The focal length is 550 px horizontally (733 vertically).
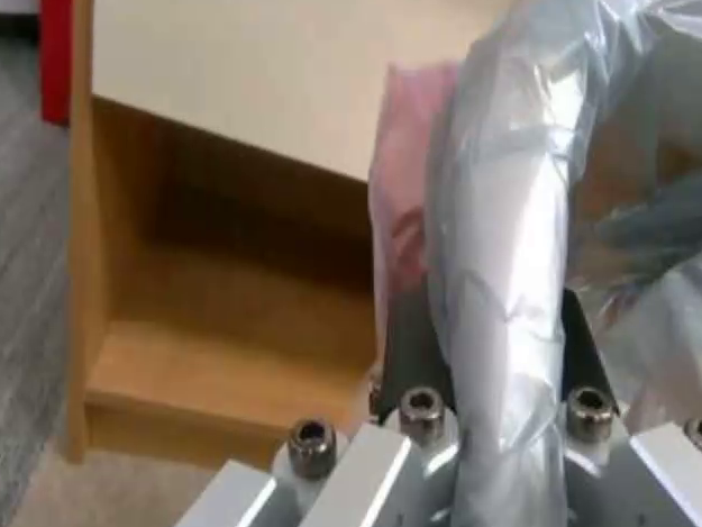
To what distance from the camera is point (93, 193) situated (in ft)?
1.39

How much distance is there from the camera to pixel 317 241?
739 mm

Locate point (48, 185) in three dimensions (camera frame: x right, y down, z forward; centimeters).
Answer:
(-39.0, -7.6, 77.0)

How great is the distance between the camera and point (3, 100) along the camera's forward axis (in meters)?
0.87

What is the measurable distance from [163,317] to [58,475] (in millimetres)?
133

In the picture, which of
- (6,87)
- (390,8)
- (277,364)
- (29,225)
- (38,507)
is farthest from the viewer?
(6,87)

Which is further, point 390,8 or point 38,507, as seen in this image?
point 38,507

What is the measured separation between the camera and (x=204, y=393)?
0.52m

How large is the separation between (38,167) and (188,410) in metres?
0.44

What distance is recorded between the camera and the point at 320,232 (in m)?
0.76

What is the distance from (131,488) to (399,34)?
1.243 ft

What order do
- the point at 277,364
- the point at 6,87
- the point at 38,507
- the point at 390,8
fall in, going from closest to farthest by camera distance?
the point at 390,8 < the point at 38,507 < the point at 277,364 < the point at 6,87

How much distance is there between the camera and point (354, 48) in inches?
14.36

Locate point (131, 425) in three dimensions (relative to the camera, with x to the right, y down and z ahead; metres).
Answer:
(-0.195, 0.109, 0.521)

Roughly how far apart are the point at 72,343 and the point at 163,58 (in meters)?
0.20

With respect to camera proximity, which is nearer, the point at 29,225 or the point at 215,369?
the point at 215,369

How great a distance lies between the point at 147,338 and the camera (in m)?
0.55

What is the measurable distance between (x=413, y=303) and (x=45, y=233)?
2.283 feet

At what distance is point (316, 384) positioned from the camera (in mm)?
568

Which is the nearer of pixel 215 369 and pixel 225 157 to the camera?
pixel 215 369

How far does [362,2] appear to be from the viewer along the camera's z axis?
352mm

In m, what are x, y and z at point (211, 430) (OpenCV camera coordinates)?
(-0.127, 0.116, 0.527)
